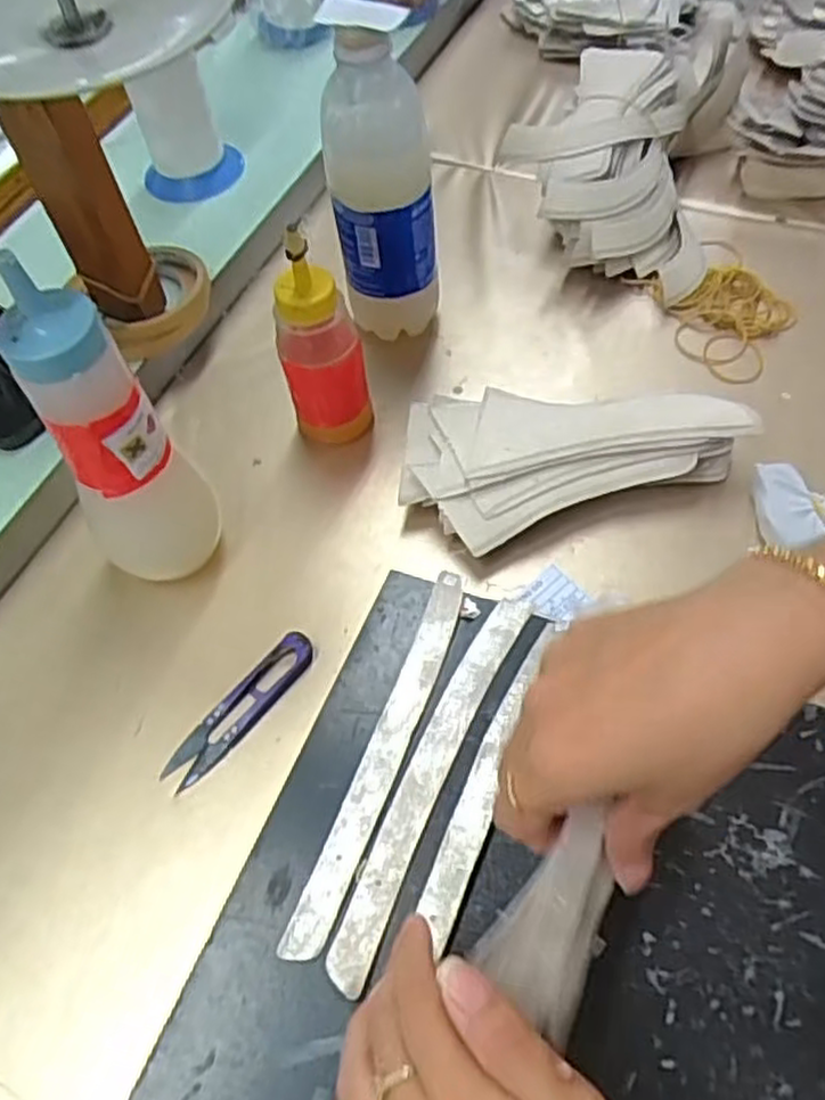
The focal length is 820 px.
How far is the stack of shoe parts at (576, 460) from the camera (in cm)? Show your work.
Opposite edges: (406, 426), (755, 432)
Physical span ≈ 21.3 cm
Span in the image = √((755 − 406)² + (432 − 426)²) = 349 px
Distance from the camera = focal length × physical span / span in the image = 820 × 21.3 / 349 = 50.0 cm
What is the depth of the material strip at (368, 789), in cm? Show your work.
Opposite edges: (460, 578), (293, 961)
Physical span ≈ 20.4 cm
Span in the image = √((460 − 293)² + (961 − 578)²) = 418 px
Distance from the camera = focal length × physical span / span in the image = 820 × 20.4 / 418 = 40.0 cm
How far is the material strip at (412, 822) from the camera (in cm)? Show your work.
Opposite edges: (507, 601), (336, 989)
Physical span ≈ 20.2 cm
Span in the image = √((507 − 336)² + (989 − 601)²) = 424 px
Distance from the camera = focal length × physical span / span in the image = 820 × 20.2 / 424 = 39.1 cm
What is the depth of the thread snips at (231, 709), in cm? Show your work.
Opposite edges: (306, 636), (163, 780)
Physical span ≈ 10.9 cm
Span in the image = √((306 − 163)² + (780 − 636)²) = 203 px
Distance from the camera = focal length × physical span / span in the image = 820 × 10.9 / 203 = 44.0 cm
